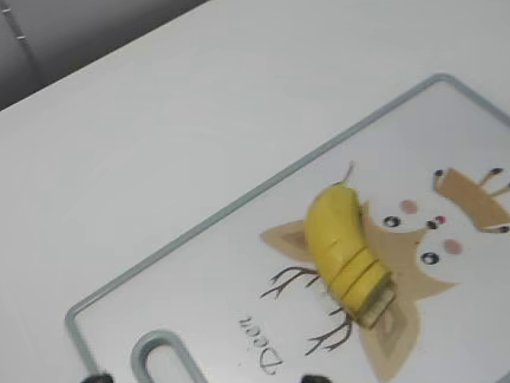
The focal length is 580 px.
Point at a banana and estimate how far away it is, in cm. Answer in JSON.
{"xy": [359, 281], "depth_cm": 36.9}
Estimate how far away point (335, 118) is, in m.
0.472
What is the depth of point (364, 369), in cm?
36.8
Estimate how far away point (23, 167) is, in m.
0.521
